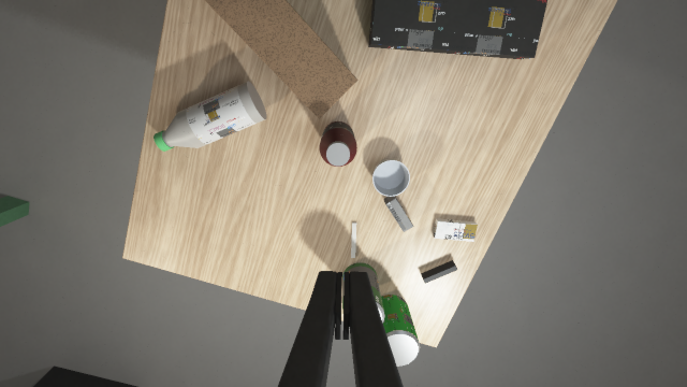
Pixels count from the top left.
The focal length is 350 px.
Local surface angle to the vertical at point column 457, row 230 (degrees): 90
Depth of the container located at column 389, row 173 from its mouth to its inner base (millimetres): 25
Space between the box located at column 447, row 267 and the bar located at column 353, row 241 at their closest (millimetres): 129
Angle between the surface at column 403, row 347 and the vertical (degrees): 90
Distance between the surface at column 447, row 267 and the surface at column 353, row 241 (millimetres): 179
